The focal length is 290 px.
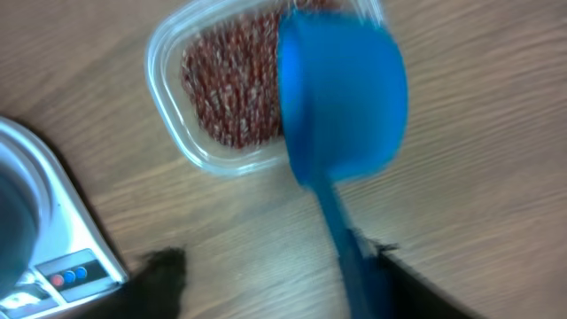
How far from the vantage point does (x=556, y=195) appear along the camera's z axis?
0.277m

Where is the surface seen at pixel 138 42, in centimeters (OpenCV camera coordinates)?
(-12.8, -10.4, 25.6)

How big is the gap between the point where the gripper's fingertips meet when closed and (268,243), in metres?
0.214

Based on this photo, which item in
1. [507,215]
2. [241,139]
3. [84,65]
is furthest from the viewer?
[507,215]

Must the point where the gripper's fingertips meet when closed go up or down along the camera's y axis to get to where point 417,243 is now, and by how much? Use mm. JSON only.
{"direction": "down", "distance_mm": 53}

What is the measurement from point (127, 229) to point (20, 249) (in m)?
0.085

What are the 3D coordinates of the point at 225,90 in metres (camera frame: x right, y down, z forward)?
(-0.042, -0.051, 0.216)

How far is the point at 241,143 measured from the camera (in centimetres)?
23.3

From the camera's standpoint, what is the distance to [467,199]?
282 millimetres

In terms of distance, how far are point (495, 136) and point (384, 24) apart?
147mm

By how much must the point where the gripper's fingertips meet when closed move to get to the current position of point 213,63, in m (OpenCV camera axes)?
(-0.050, -0.105, 0.118)

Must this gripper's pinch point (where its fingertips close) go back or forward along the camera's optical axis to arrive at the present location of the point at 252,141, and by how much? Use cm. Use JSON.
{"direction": "forward", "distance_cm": 13.7}

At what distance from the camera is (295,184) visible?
28.4 cm

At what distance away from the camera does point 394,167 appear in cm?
27.6

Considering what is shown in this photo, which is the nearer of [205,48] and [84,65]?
[205,48]

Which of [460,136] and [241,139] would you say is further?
[460,136]

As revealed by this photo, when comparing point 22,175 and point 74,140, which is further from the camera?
point 74,140

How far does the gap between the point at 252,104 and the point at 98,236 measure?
0.713 ft

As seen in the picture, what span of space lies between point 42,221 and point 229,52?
23.4 centimetres

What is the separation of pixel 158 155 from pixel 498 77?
322 millimetres

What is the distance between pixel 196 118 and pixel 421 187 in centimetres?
21.9

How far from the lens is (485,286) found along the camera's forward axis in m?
0.305

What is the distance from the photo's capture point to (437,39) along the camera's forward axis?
0.246m

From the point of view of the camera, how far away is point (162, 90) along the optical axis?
0.647ft

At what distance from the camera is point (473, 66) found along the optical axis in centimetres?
25.0

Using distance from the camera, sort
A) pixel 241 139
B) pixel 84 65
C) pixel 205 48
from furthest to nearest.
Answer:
1. pixel 84 65
2. pixel 241 139
3. pixel 205 48

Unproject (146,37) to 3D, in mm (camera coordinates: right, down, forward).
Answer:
(-120, -107, 255)
